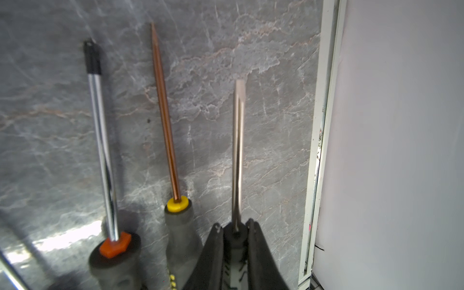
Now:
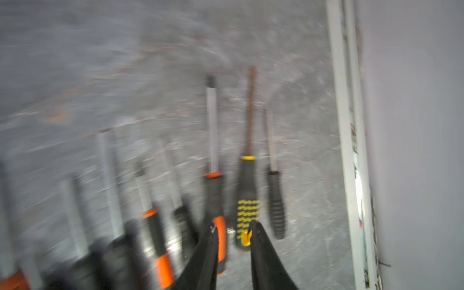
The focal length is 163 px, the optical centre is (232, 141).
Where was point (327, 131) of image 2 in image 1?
[298, 146]
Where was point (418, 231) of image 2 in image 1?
[353, 228]
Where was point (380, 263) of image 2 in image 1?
[316, 246]
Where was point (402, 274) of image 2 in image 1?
[330, 256]
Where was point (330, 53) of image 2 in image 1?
[320, 32]
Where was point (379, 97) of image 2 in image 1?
[351, 97]
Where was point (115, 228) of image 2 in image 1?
out of view
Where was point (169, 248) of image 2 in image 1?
out of view
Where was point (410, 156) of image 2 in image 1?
[366, 165]
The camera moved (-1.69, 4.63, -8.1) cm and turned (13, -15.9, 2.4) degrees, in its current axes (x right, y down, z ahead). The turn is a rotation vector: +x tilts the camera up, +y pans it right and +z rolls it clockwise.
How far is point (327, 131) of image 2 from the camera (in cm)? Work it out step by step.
Same point in image 1: (298, 146)
Lens distortion: small
Corrected for the turn = (298, 146) rotated by (-13, 15.9, -2.4) degrees = (364, 184)
Disparity in y = 184 - 131 = 53 px
Pixels from centre = 184 - 141 = 43 px
Depth = (focal length * move down - pixels from centre * move ahead) / disparity = (163 * 4.63 - 43 * (-8.1)) / 53 = (754.69 - (-348.3)) / 53 = 1102.99 / 53 = 20.8 cm
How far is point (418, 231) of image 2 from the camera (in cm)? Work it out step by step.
Same point in image 1: (353, 228)
Lens distortion: small, but non-square pixels can throw off triangulation
Depth ≈ 25.0 cm
